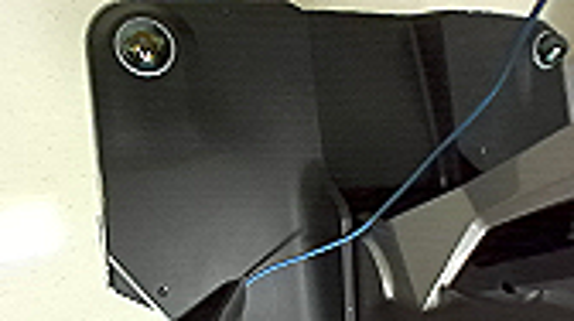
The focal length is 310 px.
**In the actual world, the spot at [186, 162] is how far from the spot at [193, 97]?**
roughly 6.6 centimeters

**Work out how far the spot at [59, 295] is from the camera's viewpoint.**
roughly 54.4 centimeters

**i need the depth for the spot at [186, 162]**
roughly 31.0 centimeters

**If I'm looking through this camera, how far away is the spot at [213, 131]?**
roughly 31.8 centimeters

**please estimate depth for the spot at [418, 131]**
roughly 43.3 centimeters

